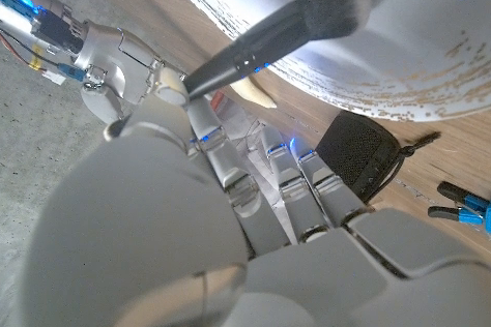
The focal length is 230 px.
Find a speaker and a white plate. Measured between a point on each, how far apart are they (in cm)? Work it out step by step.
Speaker: at (357, 148), depth ≈ 22.4 cm
White plate: at (448, 55), depth ≈ 9.8 cm
Difference across the image ≈ 1.8 cm
Depth difference = 22.4 − 9.8 = 12.6 cm
Straight-line distance = √(difference across the image² + depth difference²) = √(1.8² + 12.6²) = 12.7 cm
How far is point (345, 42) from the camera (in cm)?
13.6
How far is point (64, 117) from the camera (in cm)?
71.7
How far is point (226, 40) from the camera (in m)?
0.302
